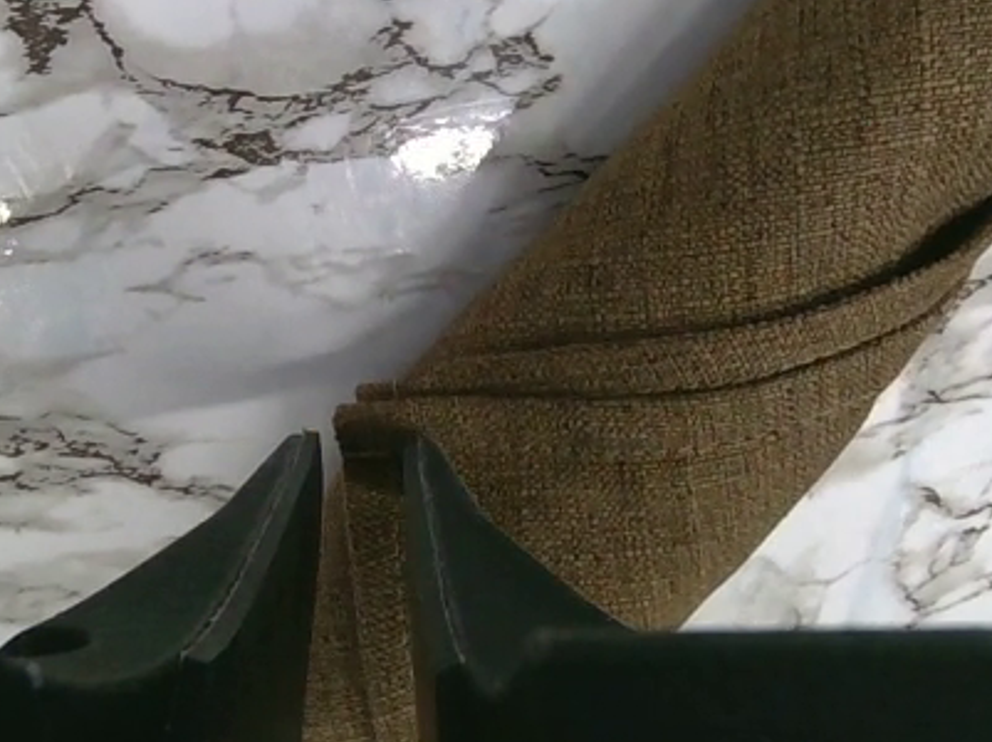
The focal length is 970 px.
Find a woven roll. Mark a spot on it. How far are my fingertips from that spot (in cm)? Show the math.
Where the fingertips would meet: at (360, 458), depth ≈ 14.9 cm
Woven roll: at (684, 349), depth ≈ 13.4 cm
Forward = object depth − fingertip depth = 13.4 − 14.9 = -1.5 cm
Right of the fingertips ≈ 4.5 cm
Down from the fingertips ≈ -1.7 cm
Distance = √(forward² + right² + down²) = √((-1.5)² + 4.5² + (-1.7)²) = 5.0 cm
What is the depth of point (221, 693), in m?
0.07
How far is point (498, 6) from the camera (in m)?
0.14
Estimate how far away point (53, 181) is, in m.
0.14
